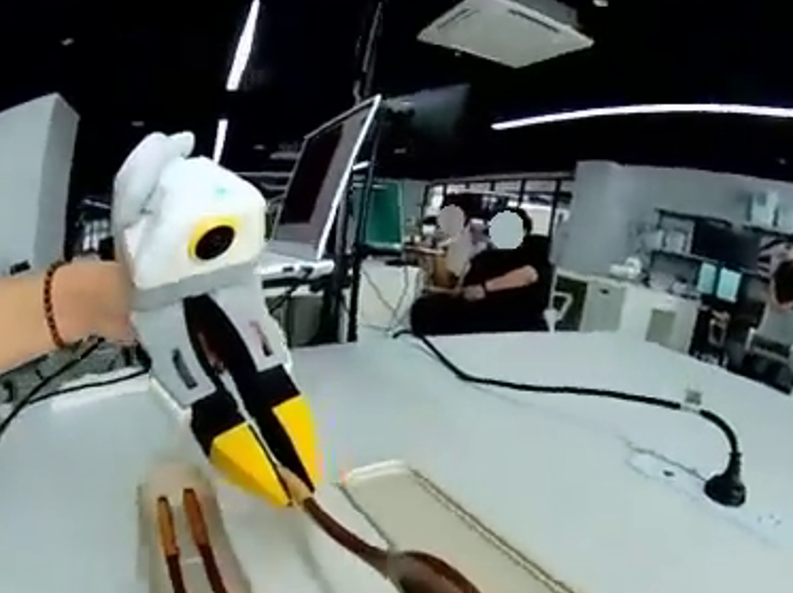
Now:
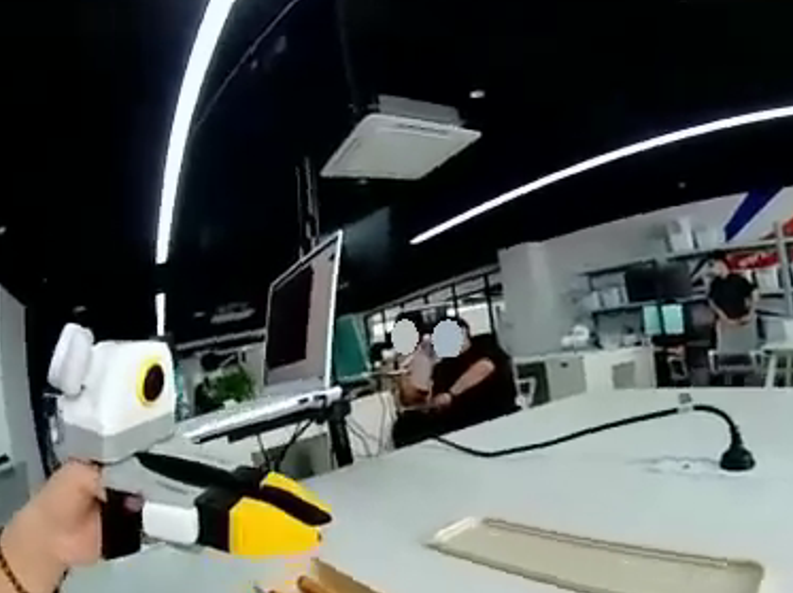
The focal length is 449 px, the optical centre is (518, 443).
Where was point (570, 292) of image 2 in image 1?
[637, 223]
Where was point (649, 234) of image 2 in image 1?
[733, 196]
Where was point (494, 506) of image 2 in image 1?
[431, 456]
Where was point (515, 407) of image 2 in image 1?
[540, 321]
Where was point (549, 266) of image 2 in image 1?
[624, 191]
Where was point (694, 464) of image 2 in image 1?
[679, 474]
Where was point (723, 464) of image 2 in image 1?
[709, 490]
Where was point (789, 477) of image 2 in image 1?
[773, 537]
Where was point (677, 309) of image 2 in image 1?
[735, 276]
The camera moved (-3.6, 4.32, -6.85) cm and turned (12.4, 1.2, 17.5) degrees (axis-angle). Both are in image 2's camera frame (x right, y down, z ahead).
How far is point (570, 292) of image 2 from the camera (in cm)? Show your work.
Match in image 1: (637, 223)
Lens distortion: too large to triangulate
Depth ~ 531.0 cm
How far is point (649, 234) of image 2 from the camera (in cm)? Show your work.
Match in image 1: (733, 196)
Lens distortion: too large to triangulate
Depth ~ 466.9 cm
